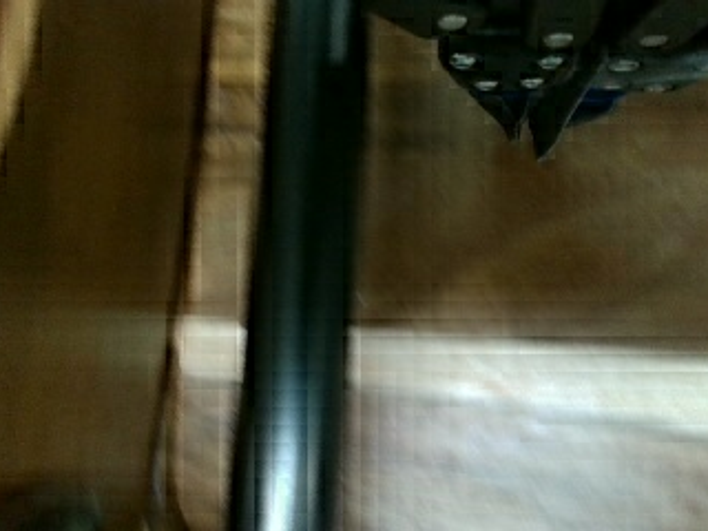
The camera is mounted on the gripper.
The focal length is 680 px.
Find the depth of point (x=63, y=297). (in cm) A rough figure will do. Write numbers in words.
Fifteen centimetres.
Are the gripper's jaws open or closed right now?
The gripper looks closed or nearly closed, with its pointed tips close together.
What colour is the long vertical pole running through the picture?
The pole is black, or nearly so, with pale shiny highlights.
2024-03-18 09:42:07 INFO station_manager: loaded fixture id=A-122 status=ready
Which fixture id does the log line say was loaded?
A-122
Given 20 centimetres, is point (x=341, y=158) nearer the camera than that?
Yes.
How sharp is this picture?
Blurry, with visible compression artefacts
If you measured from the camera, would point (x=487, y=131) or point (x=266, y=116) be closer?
Point (x=266, y=116).
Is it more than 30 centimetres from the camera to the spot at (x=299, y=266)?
No.
